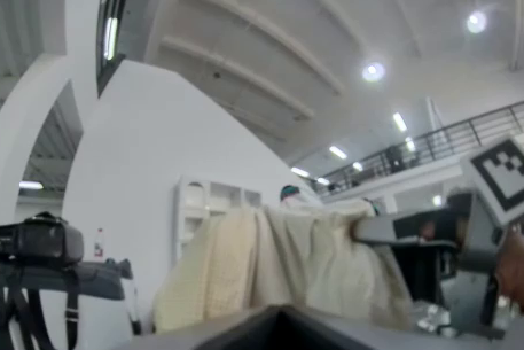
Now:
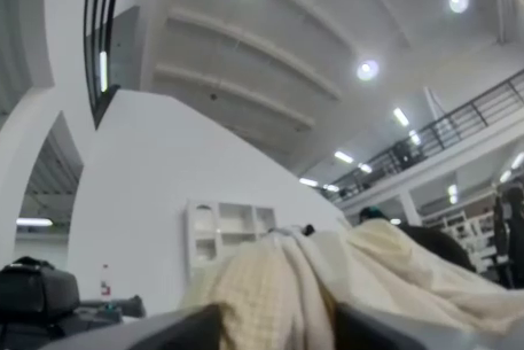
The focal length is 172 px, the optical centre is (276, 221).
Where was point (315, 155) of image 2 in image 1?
[310, 146]
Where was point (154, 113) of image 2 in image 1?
[156, 87]
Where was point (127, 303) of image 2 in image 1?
[119, 266]
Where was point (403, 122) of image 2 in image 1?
[401, 127]
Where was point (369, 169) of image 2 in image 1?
[361, 167]
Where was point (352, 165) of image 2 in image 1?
[345, 162]
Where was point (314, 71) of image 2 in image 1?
[321, 64]
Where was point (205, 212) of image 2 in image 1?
[197, 189]
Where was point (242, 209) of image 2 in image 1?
[231, 190]
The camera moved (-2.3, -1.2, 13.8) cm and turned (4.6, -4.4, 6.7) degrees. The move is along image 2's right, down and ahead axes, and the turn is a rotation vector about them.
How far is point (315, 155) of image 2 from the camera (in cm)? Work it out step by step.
Match in image 1: (310, 146)
Lens distortion: small
Corrected for the turn = (310, 146) rotated by (-4.6, 4.4, -6.7) degrees = (314, 157)
Disparity in y = 157 - 155 = 2 px, too small to triangulate
Depth ≈ 658.5 cm
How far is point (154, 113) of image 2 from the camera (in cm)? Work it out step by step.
Match in image 1: (156, 87)
Lens distortion: too large to triangulate
Depth ≈ 173.7 cm
